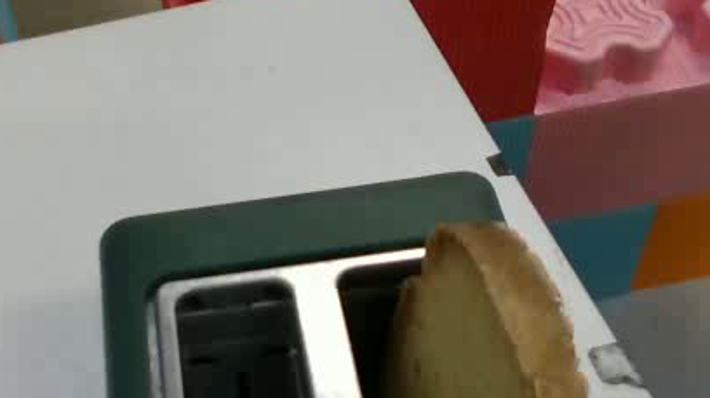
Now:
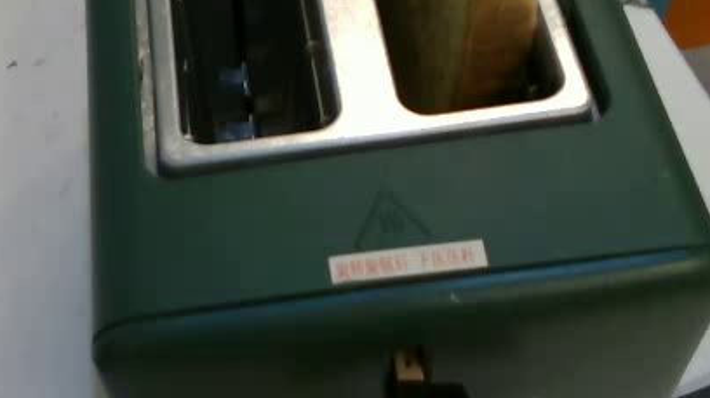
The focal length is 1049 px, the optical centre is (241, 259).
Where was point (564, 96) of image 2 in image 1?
out of view
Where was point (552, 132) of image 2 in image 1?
out of view
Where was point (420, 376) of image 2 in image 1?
out of view
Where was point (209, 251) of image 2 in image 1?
out of view
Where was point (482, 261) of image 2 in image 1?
out of view
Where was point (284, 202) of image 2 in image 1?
out of view
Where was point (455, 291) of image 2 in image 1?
out of view
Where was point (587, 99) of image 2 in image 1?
out of view
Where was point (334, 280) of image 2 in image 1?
out of view
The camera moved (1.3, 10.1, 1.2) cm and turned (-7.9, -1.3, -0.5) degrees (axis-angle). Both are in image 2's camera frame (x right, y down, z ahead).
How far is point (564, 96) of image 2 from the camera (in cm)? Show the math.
In image 1: out of view, so can't triangulate
Depth ≈ 22.6 cm
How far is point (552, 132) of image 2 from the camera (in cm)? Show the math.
In image 1: out of view, so can't triangulate
Depth ≈ 22.1 cm
